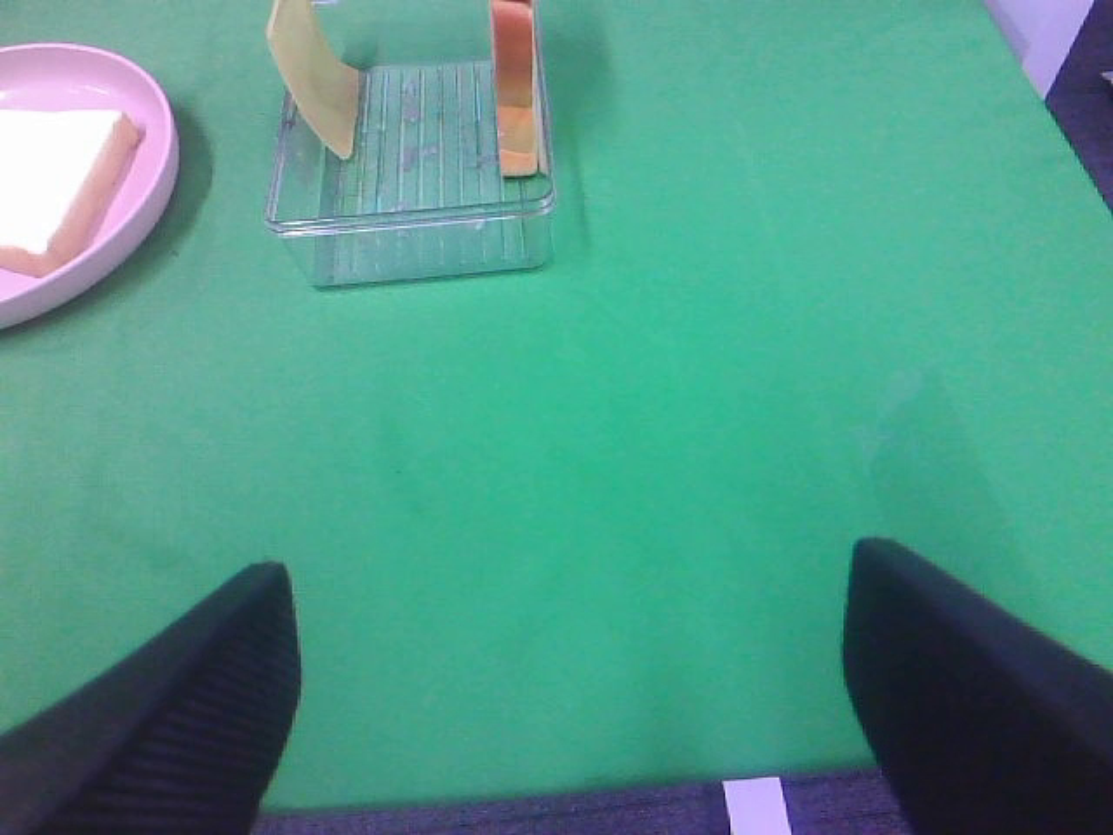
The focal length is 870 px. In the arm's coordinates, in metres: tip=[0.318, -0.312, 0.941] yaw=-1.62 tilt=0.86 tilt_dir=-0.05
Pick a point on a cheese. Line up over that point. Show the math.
Cheese: pixel (63, 160)
Spot straight below the gripper: (542, 764)
Error right in the image: about -0.249 m
Error up in the image: about 0.293 m
Image right, in the arm's axes = (cos(yaw), sin(yaw)) = (cos(-1.62), sin(-1.62)) = (-0.049, -0.999)
Image up, in the arm's axes = (-sin(yaw), cos(yaw)) = (0.999, -0.049)
Move = error right * image right + error up * image up = -0.249 * (-0.049, -0.999) + 0.293 * (0.999, -0.049) = (0.305, 0.234) m
Target = tip + move = (0.318, -0.312) + (0.305, 0.234) = (0.623, -0.078) m
Distance to move = sqrt(0.305^2 + 0.234^2) = 0.384 m
Lined up to begin with (within 0.02 m)? 0.384 >= 0.02, so no
